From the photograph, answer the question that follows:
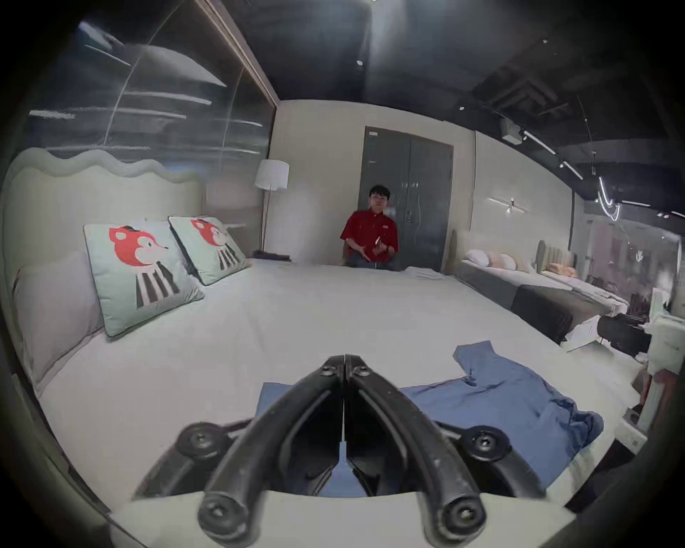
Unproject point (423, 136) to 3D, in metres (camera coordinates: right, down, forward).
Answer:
(1.254, -2.149, 2.514)

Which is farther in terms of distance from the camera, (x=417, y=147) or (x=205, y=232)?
(x=417, y=147)

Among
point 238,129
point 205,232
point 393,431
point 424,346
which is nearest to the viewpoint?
point 393,431

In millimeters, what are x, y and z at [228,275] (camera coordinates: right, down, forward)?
(-591, 6, 953)

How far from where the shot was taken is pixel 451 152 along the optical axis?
2565 mm

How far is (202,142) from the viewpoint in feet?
3.736

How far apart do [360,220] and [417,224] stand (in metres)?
1.416

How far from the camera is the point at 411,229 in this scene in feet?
9.466

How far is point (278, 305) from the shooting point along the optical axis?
2.272 ft

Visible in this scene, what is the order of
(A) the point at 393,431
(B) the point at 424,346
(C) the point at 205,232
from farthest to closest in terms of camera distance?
(C) the point at 205,232, (B) the point at 424,346, (A) the point at 393,431

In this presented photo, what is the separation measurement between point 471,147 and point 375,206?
2.450 meters

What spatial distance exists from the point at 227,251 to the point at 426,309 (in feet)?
3.340

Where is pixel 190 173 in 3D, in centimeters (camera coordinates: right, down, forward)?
(-109.9, -73.6, 108.2)

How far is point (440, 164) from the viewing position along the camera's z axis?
2629mm

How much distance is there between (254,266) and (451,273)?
2.808 m

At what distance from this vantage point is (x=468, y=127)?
242.2 centimetres

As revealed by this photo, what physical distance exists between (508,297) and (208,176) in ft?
9.916

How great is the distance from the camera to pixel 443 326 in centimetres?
64.1

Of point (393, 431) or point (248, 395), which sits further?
point (248, 395)

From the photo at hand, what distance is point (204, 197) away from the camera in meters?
1.278

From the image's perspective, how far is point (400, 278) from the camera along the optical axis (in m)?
1.252

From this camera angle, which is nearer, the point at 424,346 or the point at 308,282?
the point at 424,346

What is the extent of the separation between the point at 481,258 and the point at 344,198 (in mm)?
2130
